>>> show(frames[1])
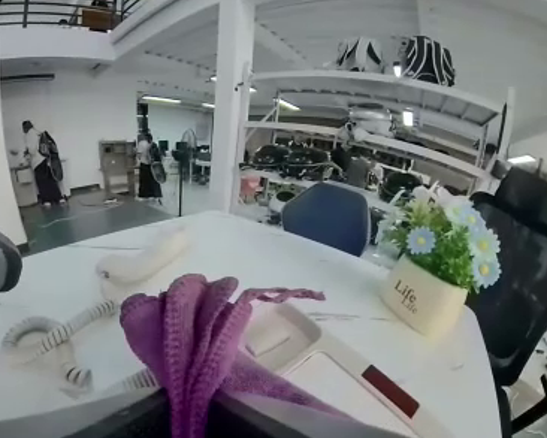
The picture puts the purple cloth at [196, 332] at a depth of 85 mm.
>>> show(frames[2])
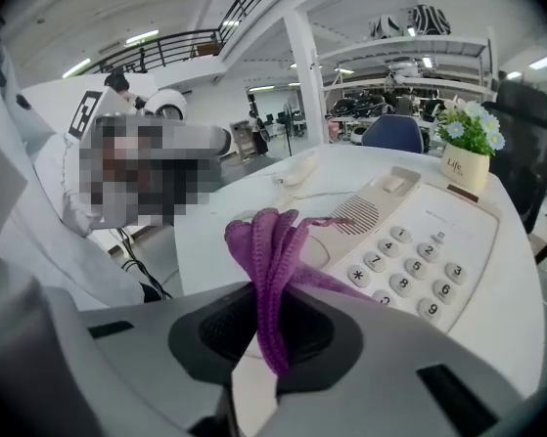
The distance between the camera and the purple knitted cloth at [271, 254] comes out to 99 mm.
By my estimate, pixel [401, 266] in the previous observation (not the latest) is 339 mm from the camera.
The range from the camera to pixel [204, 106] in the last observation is 3519 mm.
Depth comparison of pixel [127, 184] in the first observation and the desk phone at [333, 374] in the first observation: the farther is pixel [127, 184] in the first observation.
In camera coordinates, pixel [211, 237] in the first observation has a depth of 476 mm.
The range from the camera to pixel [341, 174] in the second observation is 343 mm.
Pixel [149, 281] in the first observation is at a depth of 271 mm.
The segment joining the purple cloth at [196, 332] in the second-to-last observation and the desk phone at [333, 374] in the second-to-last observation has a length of 90 mm.
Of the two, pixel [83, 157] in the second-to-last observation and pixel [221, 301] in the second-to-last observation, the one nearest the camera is pixel [221, 301] in the second-to-last observation.
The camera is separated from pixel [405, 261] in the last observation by 98 mm.
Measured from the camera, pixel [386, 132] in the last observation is 786 mm away.
